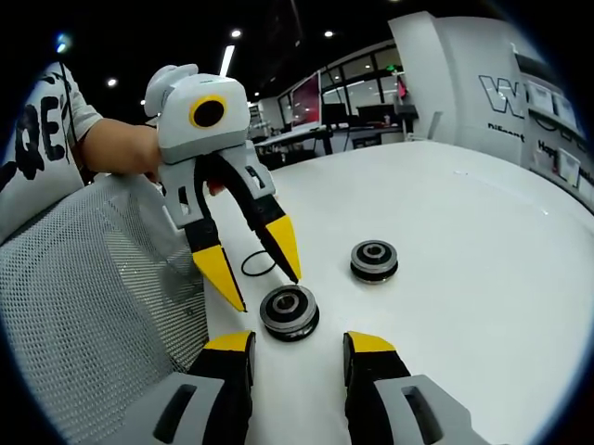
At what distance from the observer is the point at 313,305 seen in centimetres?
13.2

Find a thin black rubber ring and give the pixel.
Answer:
(258, 265)

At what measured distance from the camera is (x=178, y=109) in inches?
3.68

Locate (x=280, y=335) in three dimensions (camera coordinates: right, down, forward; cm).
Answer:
(-1.3, 6.9, 12.3)

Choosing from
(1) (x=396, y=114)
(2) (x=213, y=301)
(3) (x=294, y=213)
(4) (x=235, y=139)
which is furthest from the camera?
(1) (x=396, y=114)

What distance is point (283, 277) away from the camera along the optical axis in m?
0.186

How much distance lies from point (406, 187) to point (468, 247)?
0.625 feet

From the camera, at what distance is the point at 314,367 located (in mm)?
106

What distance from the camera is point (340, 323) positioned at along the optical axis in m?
0.132

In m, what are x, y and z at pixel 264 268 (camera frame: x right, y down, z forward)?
(-0.038, 0.036, 0.204)

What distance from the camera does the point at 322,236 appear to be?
0.234 meters

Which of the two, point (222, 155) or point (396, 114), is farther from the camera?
point (396, 114)

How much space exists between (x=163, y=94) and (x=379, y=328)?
245 millimetres

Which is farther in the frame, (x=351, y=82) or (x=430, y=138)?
(x=351, y=82)

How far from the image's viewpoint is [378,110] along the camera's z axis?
7.714ft

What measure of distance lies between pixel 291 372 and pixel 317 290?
0.075 metres

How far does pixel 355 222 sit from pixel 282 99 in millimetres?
5715

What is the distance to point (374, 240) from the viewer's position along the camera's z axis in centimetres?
17.6
